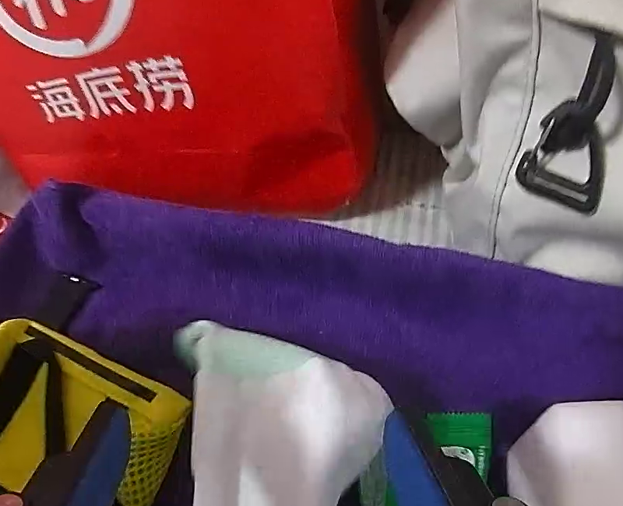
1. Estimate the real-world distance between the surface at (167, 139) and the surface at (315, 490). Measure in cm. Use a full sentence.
The distance separating the surface at (167, 139) and the surface at (315, 490) is roughly 17.2 centimetres.
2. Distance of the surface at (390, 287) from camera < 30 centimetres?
yes
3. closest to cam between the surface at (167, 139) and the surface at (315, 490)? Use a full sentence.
Of the surface at (167, 139) and the surface at (315, 490), the camera is closer to the surface at (315, 490).
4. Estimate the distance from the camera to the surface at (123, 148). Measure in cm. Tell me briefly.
The surface at (123, 148) is at a depth of 23.1 centimetres.
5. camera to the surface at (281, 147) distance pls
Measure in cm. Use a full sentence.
The estimated depth of the surface at (281, 147) from the camera is 21.5 centimetres.
